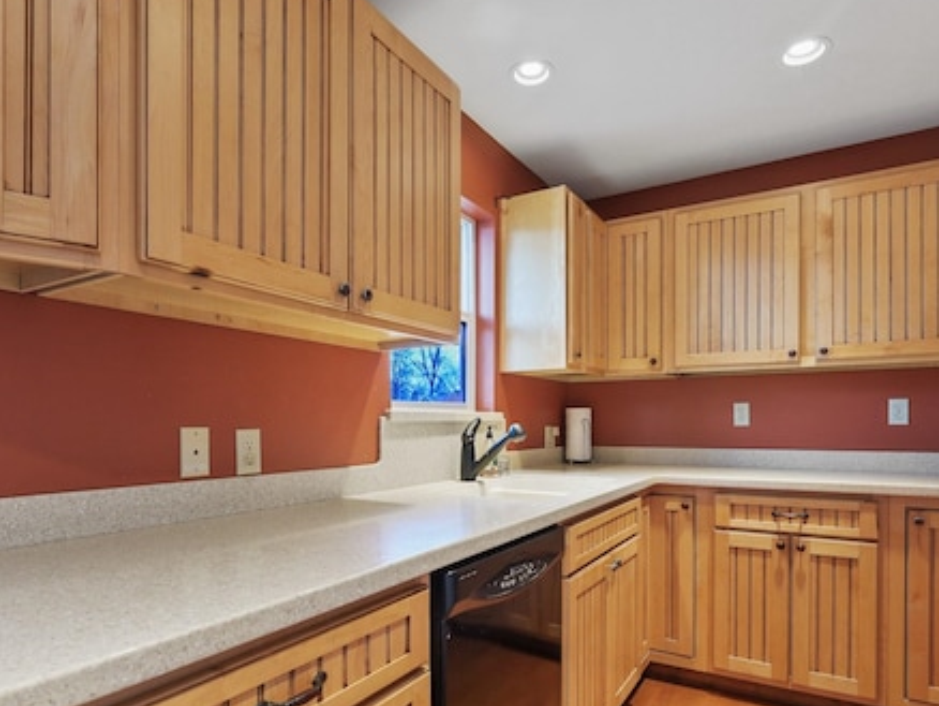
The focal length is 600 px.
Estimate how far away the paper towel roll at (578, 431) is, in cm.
321.9
